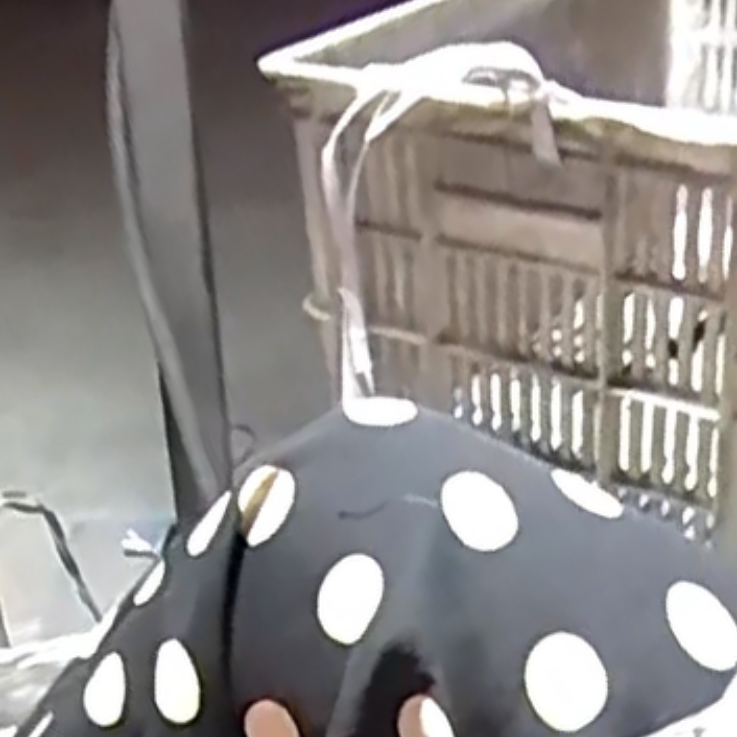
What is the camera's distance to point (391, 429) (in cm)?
44.9

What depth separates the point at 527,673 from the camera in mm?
391

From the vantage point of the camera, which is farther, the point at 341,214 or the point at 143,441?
the point at 143,441

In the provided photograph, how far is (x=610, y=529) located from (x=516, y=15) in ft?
1.858

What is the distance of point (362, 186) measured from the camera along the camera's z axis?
29.12 inches

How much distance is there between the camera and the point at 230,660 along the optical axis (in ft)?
1.424

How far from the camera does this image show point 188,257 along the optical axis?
1.088 meters

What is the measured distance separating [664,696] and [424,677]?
68 millimetres

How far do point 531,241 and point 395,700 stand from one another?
0.349m

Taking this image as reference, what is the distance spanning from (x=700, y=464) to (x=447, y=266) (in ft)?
0.561

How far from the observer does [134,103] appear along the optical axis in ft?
3.369

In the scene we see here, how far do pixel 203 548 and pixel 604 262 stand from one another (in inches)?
11.52

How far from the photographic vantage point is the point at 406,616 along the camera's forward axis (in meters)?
0.399

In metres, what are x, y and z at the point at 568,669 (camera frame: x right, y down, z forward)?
(0.058, 0.086, 0.392)

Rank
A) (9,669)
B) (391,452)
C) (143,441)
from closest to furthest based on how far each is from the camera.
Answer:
(391,452) < (9,669) < (143,441)

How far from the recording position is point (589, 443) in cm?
72.9

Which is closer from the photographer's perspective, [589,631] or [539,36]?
[589,631]

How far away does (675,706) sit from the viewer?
38.1cm

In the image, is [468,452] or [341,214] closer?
[468,452]

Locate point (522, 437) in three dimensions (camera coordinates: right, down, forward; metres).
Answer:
(0.083, 0.037, 0.740)

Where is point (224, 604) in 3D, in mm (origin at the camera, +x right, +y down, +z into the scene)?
(-46, 76, 440)

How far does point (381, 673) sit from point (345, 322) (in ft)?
1.279

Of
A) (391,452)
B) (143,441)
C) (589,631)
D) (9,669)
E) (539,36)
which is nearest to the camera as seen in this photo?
(589,631)
